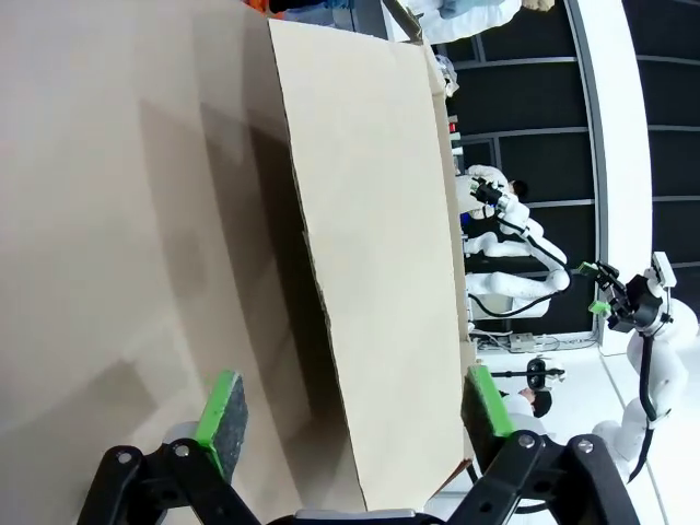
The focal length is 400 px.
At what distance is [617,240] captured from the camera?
155.35 inches

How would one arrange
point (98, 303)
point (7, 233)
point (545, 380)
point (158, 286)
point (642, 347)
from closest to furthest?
1. point (7, 233)
2. point (98, 303)
3. point (158, 286)
4. point (642, 347)
5. point (545, 380)

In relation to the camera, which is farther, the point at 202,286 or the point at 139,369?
the point at 202,286

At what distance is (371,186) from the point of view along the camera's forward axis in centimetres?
20.7

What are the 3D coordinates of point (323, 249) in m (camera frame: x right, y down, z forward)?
(-0.012, -0.009, 0.182)

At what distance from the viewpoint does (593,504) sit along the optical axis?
0.070m

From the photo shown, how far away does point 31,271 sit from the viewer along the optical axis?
90 millimetres

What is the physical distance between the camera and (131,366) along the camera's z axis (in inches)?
5.00

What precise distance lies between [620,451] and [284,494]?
1005mm

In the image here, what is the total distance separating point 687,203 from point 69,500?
5.632m

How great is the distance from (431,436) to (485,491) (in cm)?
21.2

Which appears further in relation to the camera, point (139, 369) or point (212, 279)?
point (212, 279)

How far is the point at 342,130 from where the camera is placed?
18.8 cm

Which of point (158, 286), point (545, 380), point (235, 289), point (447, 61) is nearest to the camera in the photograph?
point (158, 286)

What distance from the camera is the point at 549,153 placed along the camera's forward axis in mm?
4142

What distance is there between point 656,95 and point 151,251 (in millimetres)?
5286

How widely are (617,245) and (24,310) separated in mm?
5083

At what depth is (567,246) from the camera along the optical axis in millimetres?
4422

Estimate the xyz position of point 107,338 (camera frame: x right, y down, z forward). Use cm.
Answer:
(-8.3, 2.4, 11.8)

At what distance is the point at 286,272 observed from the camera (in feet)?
0.813

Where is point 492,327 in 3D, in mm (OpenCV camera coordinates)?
(1899, 781, 4996)

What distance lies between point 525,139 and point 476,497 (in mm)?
4837

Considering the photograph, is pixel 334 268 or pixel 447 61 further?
pixel 447 61
